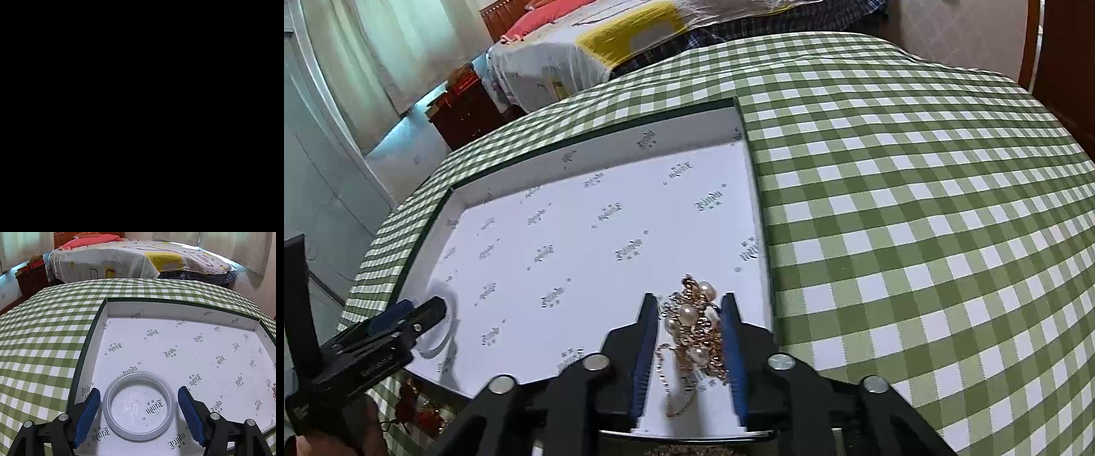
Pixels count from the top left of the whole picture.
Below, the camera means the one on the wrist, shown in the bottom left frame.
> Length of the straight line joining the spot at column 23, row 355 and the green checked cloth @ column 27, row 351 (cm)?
Approx. 1.0cm
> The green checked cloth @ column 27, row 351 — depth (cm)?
Approx. 16.8cm
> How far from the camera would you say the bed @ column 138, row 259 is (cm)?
Approx. 44.1cm
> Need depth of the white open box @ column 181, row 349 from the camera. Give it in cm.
Approx. 17.7cm
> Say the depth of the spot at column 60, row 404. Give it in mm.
Approx. 118mm
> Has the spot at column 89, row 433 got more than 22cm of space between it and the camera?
No
